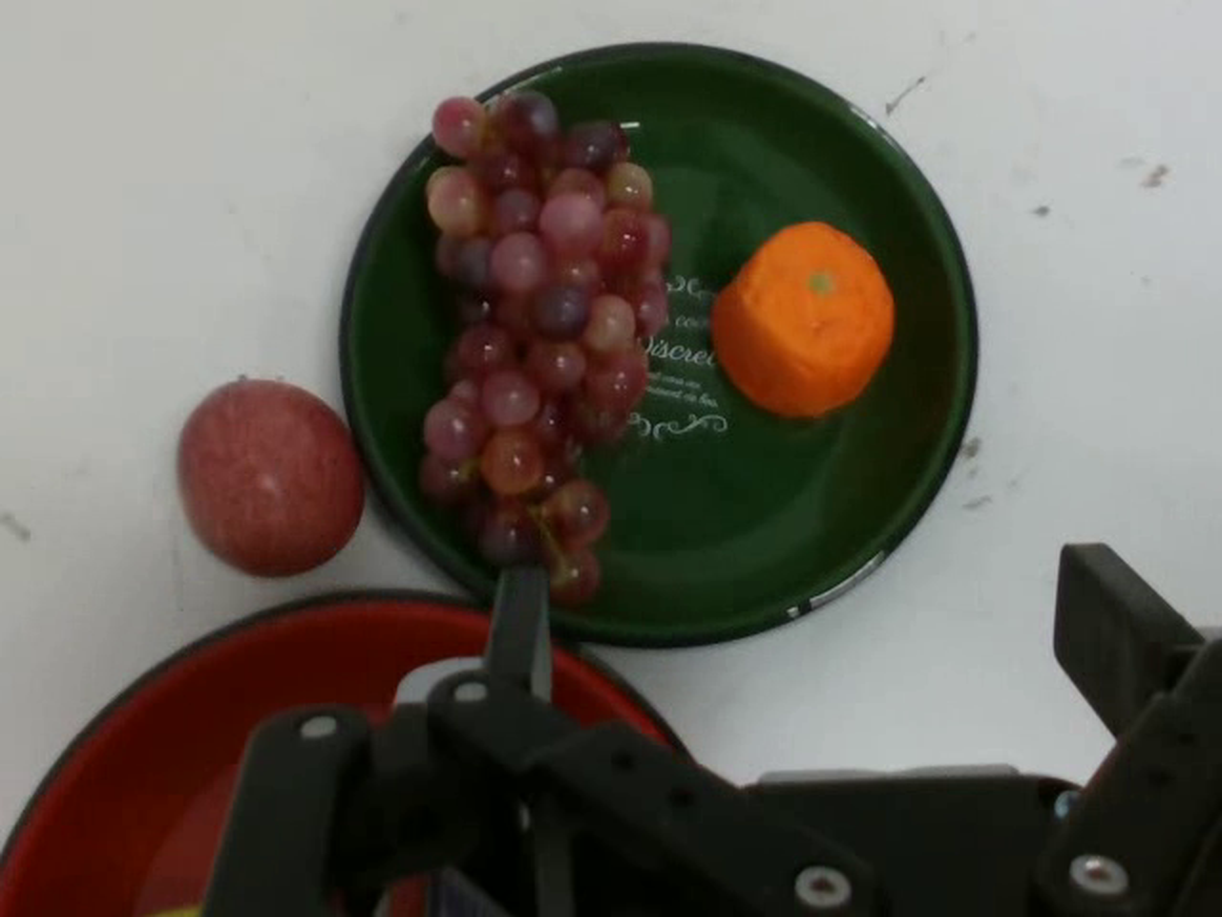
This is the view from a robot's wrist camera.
Q1. From this photo, how wide is the orange at pixel (802,318) (inches)?
A1. Maybe 2.3 in.

Q2. What's the actual width across the red fruit at pixel (273,476) (inches)?
A2. Around 2.3 in, I'd say.

Q3. Give me the direct distance from the dark green plate at pixel (802,518) to the orange at pixel (802,318). Answer in inches.
A3. Around 2.9 in.

